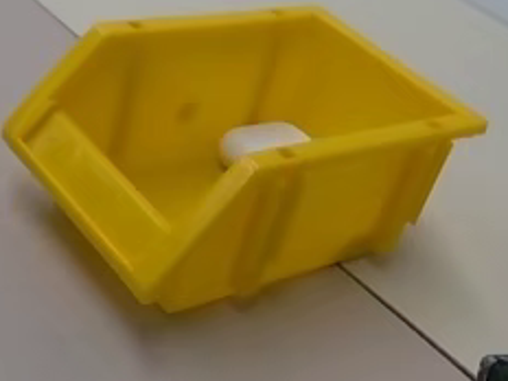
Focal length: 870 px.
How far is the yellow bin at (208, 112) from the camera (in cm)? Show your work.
True size: about 14.5 cm
Edge pixels: (113, 22), (360, 255)
Size in the image = sqrt((360 - 113)^2 + (255 - 22)^2) = 340 px
Distance from the camera = focal length * true size / size in the image = 870 * 14.5 / 340 = 37.1 cm
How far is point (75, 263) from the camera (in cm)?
34.3
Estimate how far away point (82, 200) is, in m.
0.331
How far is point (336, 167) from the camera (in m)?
0.323
